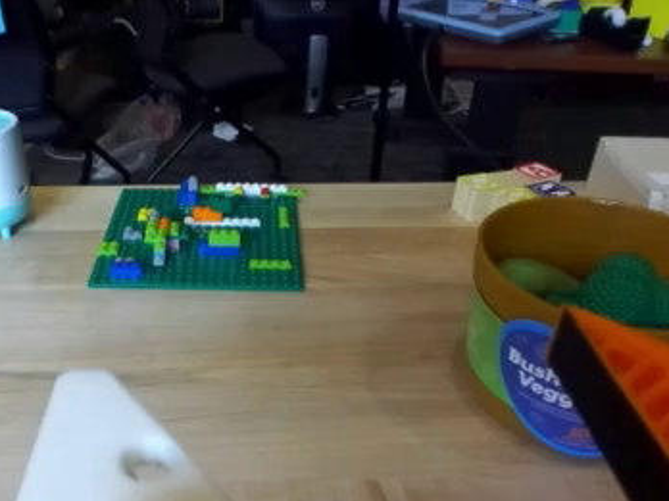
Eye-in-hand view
- the spot at (368,89) depth (from camera) (metres): 3.138
- farther from camera (the spot at (550,242) vs the spot at (446,248)): spot at (446,248)
- camera depth of the spot at (166,112) (metres): 2.522
